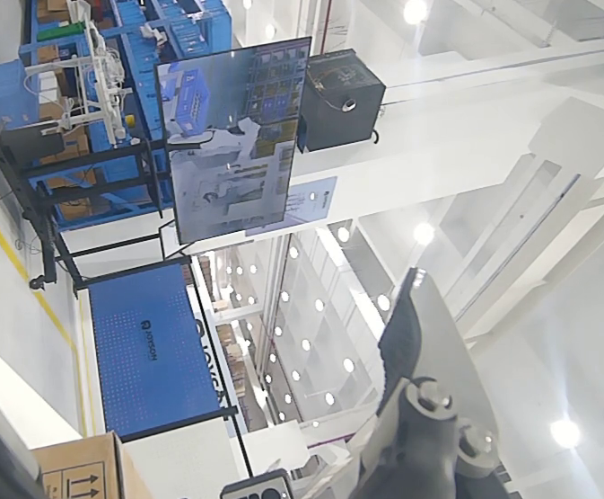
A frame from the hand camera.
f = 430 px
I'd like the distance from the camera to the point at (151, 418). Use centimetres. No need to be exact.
303
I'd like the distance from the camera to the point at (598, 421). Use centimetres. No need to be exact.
505
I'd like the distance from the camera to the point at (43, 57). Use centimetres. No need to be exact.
304
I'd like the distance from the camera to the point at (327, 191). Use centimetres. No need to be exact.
397
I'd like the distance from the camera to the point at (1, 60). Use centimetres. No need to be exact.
280
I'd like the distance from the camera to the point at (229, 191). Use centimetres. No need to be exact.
282
